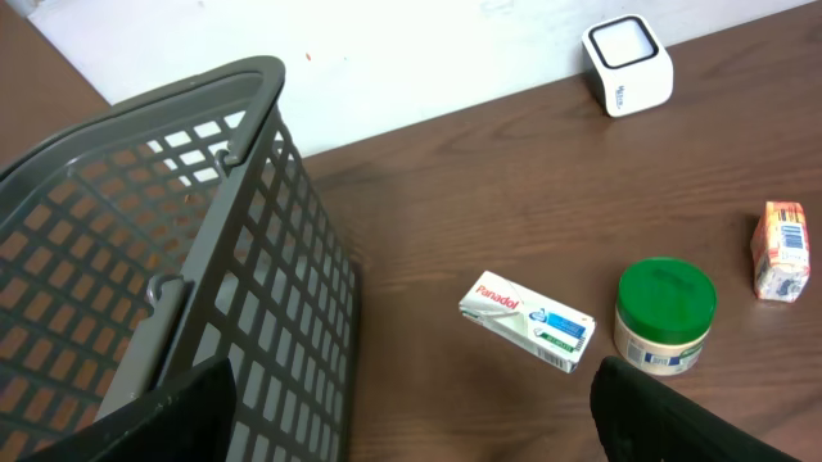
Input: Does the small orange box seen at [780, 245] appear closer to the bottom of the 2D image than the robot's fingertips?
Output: No.
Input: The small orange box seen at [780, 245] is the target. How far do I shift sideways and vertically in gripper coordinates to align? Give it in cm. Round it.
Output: You'd move 30 centimetres right and 9 centimetres down.
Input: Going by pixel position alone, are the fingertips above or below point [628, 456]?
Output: The fingertips appear above point [628, 456] in the picture.
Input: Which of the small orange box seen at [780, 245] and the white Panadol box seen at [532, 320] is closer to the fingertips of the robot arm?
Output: It's the white Panadol box.
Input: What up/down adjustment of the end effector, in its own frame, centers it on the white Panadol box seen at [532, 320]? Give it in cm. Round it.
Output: Move the gripper 17 centimetres down.
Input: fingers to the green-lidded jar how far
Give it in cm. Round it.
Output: My estimate: 28 centimetres.
